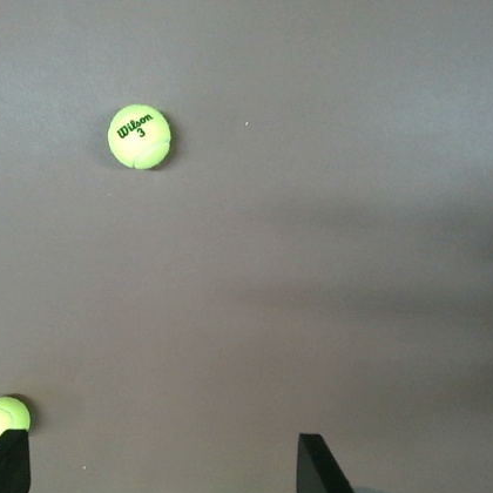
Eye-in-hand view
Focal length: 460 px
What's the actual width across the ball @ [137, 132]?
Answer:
6.7cm
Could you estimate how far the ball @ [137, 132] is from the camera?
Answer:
48.1cm
